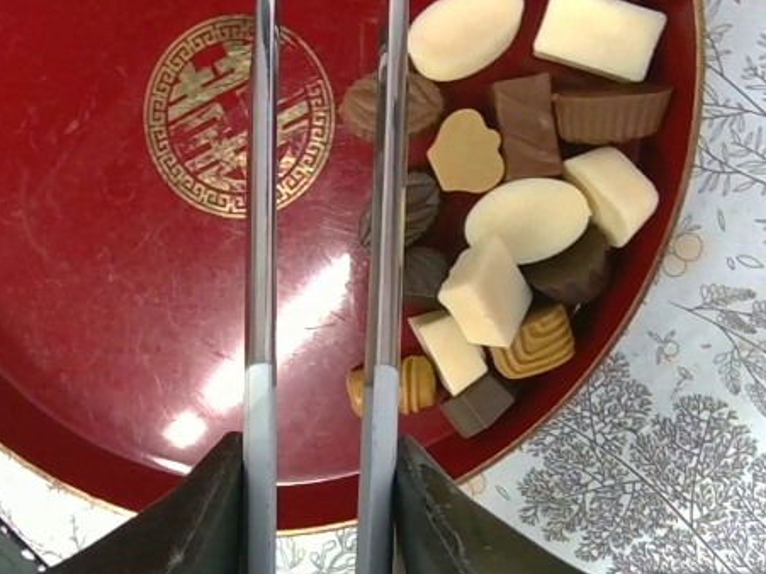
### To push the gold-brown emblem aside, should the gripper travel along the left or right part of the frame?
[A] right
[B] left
[B] left

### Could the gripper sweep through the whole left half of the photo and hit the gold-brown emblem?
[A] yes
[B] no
[A] yes

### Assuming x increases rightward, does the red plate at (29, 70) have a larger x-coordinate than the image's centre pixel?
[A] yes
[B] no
[B] no

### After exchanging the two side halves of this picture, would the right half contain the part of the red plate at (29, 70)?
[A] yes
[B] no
[A] yes

